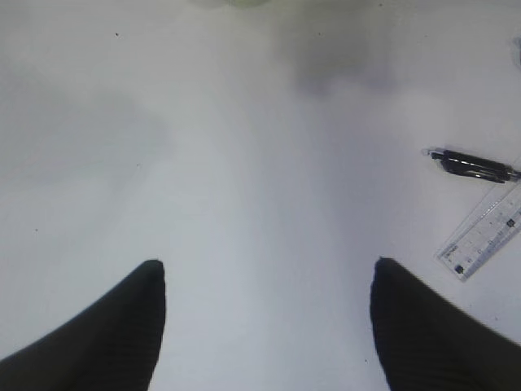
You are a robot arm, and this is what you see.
the ruler offset from the jaw tips along pointing direction	16.9 cm
the ruler lateral offset from jaws	right: 16.7 cm
the pen sideways distance from gripper	right: 15.1 cm
